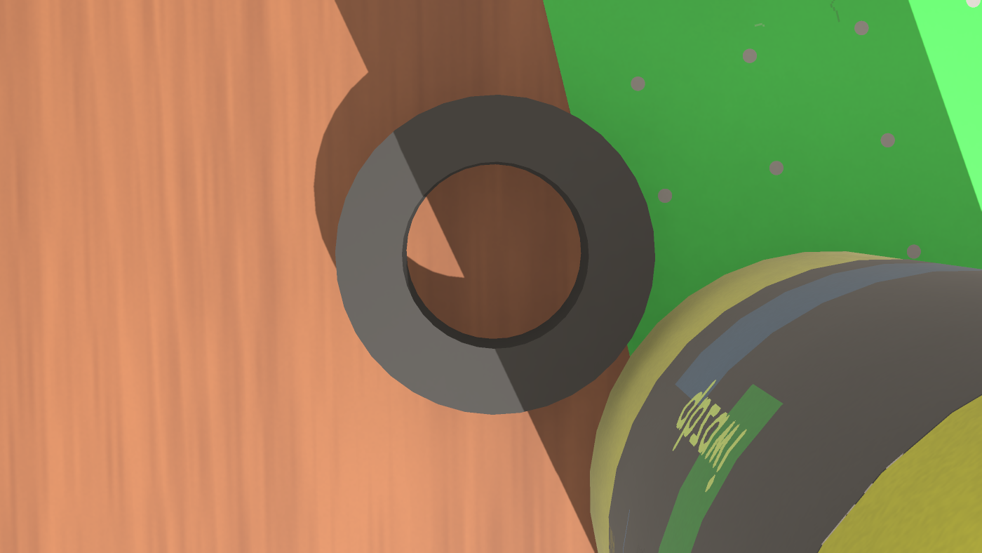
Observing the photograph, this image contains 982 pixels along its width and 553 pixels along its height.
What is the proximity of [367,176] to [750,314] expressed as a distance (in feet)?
0.24

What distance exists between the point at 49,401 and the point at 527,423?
8.8 cm

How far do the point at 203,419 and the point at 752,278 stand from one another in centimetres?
10.3

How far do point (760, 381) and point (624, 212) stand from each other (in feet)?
0.27

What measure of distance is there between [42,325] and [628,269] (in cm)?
10.8

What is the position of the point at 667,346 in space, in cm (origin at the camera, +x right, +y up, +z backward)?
(3.0, -1.2, -25.7)

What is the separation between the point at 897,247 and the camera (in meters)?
0.28

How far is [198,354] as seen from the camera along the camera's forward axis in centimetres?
28.2

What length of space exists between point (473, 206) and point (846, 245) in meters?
0.07

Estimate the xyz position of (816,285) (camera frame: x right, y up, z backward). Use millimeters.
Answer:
(47, -1, -222)

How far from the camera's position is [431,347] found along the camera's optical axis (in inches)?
10.37

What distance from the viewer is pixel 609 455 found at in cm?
25.6

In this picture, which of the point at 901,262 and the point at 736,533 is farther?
the point at 901,262

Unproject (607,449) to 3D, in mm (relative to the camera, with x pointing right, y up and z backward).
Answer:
(20, -30, -262)

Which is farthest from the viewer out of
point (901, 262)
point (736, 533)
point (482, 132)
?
point (482, 132)

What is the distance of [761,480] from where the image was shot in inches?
6.13

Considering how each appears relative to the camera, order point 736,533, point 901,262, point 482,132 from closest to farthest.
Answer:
point 736,533
point 901,262
point 482,132

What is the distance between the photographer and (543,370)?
0.865 ft

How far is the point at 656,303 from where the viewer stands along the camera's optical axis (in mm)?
283

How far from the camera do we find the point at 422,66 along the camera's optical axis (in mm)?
280

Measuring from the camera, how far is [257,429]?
28.3 cm

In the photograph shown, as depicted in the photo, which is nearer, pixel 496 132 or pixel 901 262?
pixel 901 262
